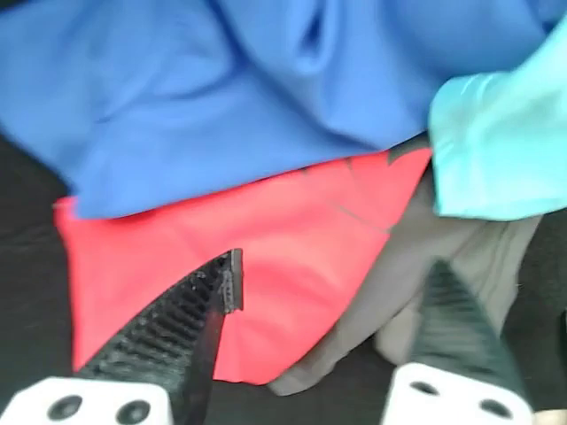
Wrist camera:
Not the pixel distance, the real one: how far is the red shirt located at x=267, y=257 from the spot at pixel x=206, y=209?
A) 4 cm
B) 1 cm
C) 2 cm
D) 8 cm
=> A) 4 cm
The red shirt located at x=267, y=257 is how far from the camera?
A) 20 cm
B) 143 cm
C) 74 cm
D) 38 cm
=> A) 20 cm
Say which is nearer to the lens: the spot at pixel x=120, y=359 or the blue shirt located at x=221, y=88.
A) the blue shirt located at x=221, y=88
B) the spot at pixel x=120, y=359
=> B) the spot at pixel x=120, y=359
